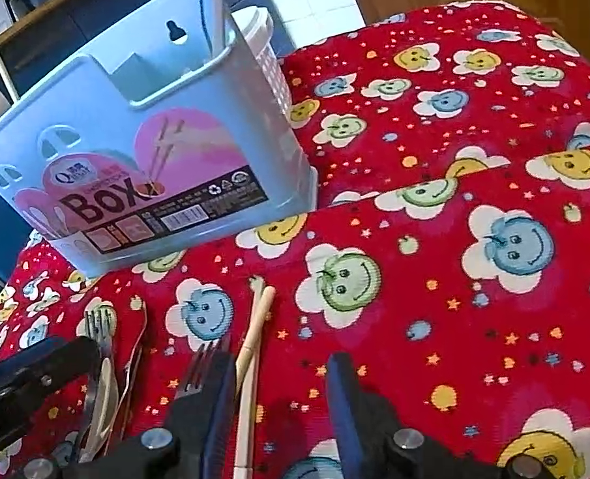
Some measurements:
Q: Which one is less deep in the scene, pixel (352,405) or the red cloth at (571,267)? Tell me briefly.
A: Pixel (352,405), by the look of it.
Q: Which lies at the greater depth: pixel (446,138) or pixel (75,160)? Answer in a sentence.
A: The farther one is pixel (446,138).
Q: Checking: how far is pixel (447,49) from my camera right now? Tell me briefly.
A: 11.1 inches or so.
Q: How far into the scene is pixel (164,121), counting from the camera? Tell me briefly.
A: Somewhere near 6.7 inches.
